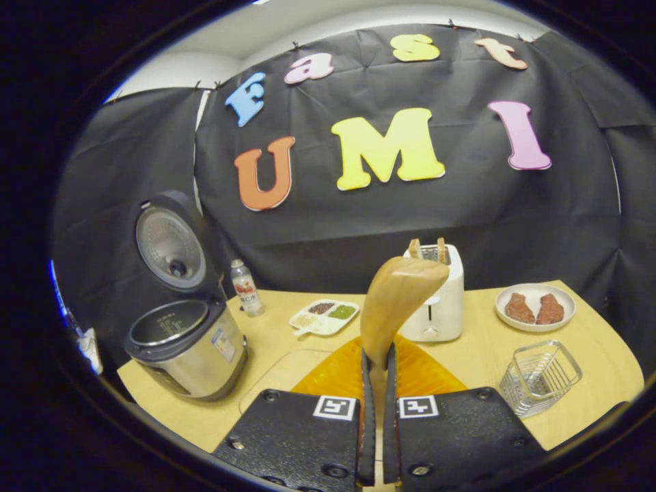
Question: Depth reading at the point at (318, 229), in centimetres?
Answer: 74.9 cm

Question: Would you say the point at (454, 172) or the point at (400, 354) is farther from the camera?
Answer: The point at (454, 172)

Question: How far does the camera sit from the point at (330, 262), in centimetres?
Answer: 75.6 cm

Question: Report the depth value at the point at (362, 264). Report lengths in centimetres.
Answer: 71.1 cm

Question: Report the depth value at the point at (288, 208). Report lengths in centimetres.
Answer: 78.2 cm

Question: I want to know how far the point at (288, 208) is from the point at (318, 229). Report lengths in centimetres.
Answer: 14.7 cm

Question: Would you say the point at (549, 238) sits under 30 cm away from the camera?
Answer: No

